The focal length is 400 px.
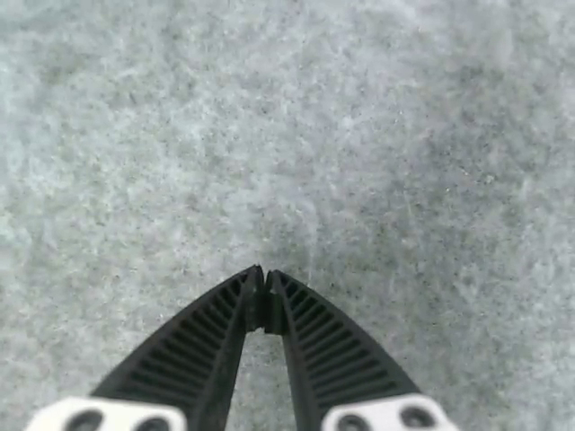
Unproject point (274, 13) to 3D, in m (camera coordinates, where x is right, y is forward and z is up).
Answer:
(-0.008, 0.147, 0.073)

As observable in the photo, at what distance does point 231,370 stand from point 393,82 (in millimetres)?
110

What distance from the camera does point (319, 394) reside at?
0.082 m

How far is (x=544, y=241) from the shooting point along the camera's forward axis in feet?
0.470

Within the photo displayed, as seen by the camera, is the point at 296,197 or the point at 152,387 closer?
the point at 152,387

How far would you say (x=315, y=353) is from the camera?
0.306ft

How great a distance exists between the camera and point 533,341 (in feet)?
0.459

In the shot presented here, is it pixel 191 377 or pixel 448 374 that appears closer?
pixel 191 377

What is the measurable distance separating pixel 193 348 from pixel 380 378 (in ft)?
0.138

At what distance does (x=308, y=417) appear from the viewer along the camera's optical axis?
0.258ft

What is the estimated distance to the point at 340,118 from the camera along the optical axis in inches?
5.66

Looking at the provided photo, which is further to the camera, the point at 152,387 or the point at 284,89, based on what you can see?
the point at 284,89

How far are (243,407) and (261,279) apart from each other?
43 mm

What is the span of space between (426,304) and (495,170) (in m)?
0.054

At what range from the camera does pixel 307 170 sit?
0.141 metres

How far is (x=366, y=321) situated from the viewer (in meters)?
0.138

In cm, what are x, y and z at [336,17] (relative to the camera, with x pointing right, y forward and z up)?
(1.4, 14.8, 7.2)

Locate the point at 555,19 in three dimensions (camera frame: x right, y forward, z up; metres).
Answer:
(0.097, 0.151, 0.074)

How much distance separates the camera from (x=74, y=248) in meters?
0.135

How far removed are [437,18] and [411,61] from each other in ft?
0.065

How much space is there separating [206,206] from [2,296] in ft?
0.235
